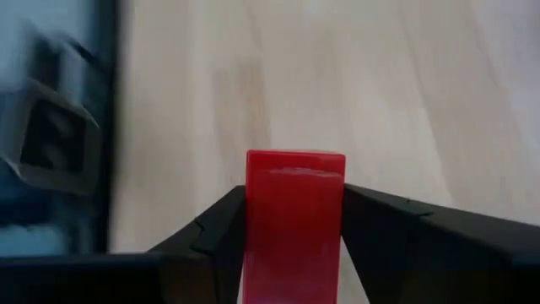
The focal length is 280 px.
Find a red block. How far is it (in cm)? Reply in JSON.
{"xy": [294, 212], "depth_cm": 9.0}
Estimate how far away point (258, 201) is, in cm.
9.0
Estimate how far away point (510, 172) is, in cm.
14.8
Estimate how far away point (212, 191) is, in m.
0.16
